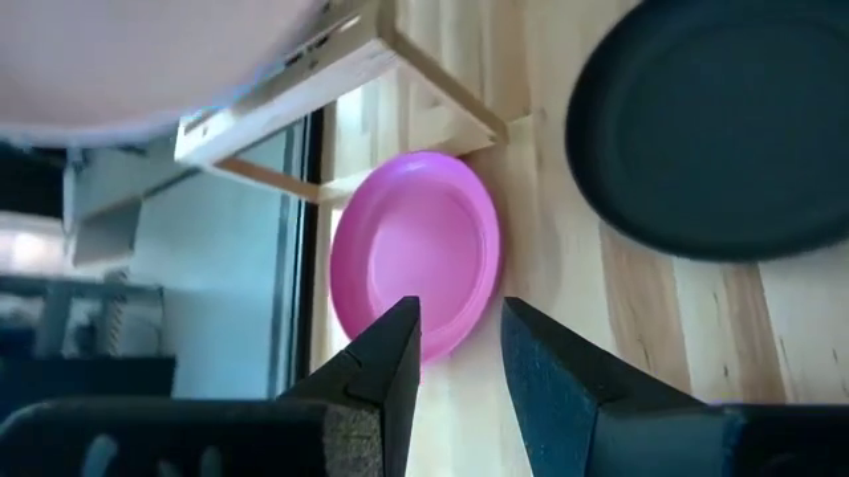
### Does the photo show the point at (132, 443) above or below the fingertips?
Below.

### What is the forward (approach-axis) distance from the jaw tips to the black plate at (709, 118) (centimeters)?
Approx. 19.1 cm.

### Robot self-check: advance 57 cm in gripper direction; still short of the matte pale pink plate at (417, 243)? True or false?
False.

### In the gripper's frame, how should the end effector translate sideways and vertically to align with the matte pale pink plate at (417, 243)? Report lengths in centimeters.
Left by 2.1 cm, down by 8.5 cm.

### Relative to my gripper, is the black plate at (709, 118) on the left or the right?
Right.

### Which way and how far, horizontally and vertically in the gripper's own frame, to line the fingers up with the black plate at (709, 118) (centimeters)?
Right by 17.2 cm, up by 3.7 cm.

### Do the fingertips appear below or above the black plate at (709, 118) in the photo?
Below.

